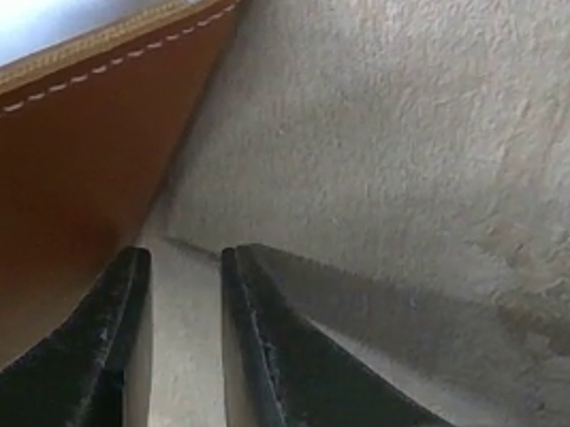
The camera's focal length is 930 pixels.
In this image, which is closer: the surface at [52, 77] or the surface at [182, 323]? the surface at [52, 77]
In this image, which is closer: the surface at [161, 238] or the surface at [530, 178]? the surface at [530, 178]
In this image, which is closer: the surface at [73, 109] or the surface at [402, 376]? the surface at [73, 109]
In this picture, how far from the camera is the surface at [344, 69] in meters? about 0.124 m
Estimate the real-world distance between the surface at [344, 69] and the surface at [73, 109]. Report lengths in meters. about 0.038 m
How far is the surface at [182, 323] located from the surface at [402, 376] in meters? about 0.042 m
Give me the direct distance from the surface at [161, 238] to the surface at [52, 77]. Report lengths in meters. about 0.063 m
